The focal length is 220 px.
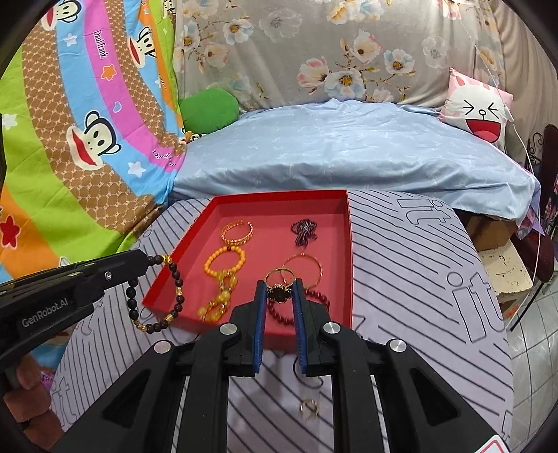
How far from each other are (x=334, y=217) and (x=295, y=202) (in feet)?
0.235

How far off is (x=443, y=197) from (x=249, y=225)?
46.4 cm

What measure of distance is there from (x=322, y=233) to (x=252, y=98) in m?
1.103

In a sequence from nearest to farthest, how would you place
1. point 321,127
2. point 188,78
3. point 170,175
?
point 170,175 → point 321,127 → point 188,78

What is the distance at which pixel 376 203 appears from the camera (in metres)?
0.368

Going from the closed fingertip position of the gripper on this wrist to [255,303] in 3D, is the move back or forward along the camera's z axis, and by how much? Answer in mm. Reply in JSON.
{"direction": "back", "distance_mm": 31}

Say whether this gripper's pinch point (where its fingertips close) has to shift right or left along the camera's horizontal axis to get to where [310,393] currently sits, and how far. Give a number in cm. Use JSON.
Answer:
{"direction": "right", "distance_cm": 2.8}

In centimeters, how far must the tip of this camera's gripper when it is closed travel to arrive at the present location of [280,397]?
12.8

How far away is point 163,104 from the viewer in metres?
0.679

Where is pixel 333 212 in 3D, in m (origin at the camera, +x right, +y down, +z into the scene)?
(0.091, -0.038, 0.361)

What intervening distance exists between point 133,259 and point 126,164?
0.561 m

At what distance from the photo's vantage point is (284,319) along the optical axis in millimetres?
229

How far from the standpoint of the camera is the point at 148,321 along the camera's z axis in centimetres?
25.6

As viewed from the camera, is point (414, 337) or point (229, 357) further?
point (414, 337)

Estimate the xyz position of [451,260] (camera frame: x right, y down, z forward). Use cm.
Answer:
(24.3, 3.8, 23.6)

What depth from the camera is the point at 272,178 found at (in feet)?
1.678

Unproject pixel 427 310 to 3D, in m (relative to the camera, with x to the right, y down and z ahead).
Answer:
(0.170, 0.088, 0.196)

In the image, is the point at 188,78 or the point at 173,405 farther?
the point at 188,78

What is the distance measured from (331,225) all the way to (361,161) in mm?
217

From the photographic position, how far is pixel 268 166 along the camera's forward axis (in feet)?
1.646

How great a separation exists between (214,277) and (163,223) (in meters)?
0.258

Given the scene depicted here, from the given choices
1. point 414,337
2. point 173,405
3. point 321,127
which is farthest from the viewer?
point 321,127

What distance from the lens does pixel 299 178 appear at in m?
0.496

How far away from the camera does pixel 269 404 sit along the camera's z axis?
0.532 feet

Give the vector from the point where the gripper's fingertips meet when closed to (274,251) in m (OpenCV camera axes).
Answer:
(-0.010, -0.012, 0.194)

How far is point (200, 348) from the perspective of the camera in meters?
0.066
